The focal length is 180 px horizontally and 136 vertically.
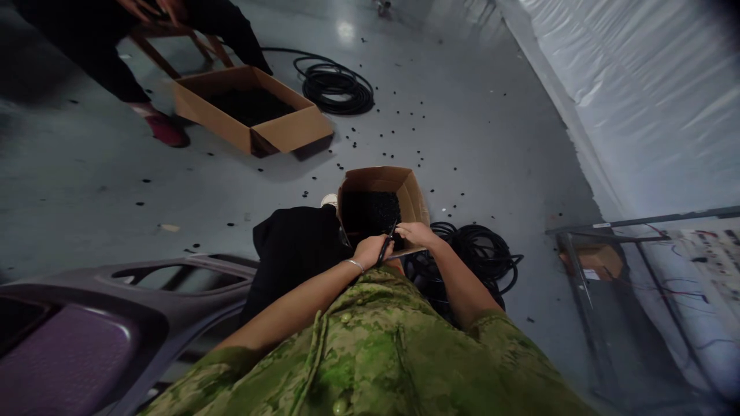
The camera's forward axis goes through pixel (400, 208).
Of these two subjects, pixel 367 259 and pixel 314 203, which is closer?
pixel 367 259

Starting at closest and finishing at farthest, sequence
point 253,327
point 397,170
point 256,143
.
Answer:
point 253,327, point 397,170, point 256,143

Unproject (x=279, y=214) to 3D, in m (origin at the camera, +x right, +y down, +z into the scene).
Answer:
(-0.243, 0.016, 0.369)

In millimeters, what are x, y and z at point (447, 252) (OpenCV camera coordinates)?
(100, 124, 391)

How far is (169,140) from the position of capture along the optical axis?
2.793 ft

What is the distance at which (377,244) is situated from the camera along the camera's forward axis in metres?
0.417

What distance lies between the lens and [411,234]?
17.25 inches

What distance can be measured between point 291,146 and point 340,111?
0.510 metres

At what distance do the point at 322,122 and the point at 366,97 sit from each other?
50.1 cm

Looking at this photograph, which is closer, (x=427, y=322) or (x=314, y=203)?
(x=427, y=322)

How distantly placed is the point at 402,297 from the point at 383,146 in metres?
1.096

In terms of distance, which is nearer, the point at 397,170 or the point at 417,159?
the point at 397,170

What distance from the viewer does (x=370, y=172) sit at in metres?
0.679

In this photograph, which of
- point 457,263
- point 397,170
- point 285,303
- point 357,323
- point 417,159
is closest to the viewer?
point 357,323

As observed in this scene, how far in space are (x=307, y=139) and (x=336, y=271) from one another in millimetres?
930

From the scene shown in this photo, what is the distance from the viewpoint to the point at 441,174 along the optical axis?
1188mm

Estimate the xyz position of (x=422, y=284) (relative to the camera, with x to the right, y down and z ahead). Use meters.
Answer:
(0.106, 0.481, 0.875)

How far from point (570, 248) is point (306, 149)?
5.745ft

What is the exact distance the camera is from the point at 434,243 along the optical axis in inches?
15.89

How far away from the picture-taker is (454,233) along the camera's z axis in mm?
973

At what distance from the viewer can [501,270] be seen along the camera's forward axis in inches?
39.69

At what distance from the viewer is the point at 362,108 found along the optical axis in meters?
1.214

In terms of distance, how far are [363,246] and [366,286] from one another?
122 mm
